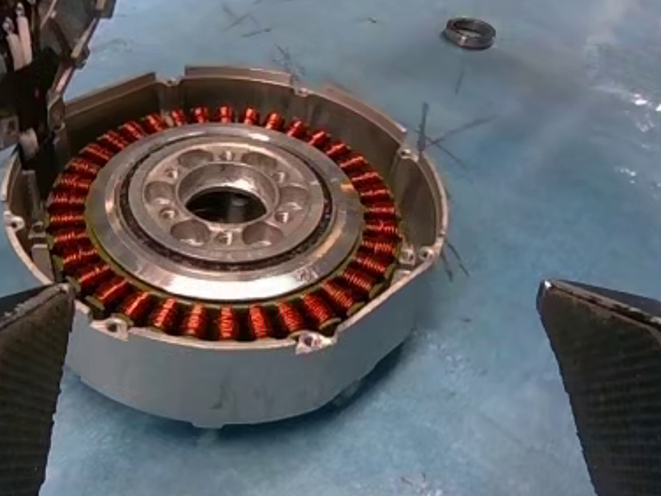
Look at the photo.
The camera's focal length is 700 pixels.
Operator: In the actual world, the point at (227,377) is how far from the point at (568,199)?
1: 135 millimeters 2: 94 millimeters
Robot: 1
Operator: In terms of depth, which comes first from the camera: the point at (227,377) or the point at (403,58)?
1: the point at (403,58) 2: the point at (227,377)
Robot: 2
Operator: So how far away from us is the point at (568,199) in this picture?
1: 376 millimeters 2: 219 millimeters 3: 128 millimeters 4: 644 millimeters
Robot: 2
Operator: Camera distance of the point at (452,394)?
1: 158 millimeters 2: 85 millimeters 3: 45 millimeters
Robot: 1
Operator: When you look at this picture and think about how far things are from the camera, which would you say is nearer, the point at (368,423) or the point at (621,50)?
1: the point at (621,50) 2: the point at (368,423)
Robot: 2
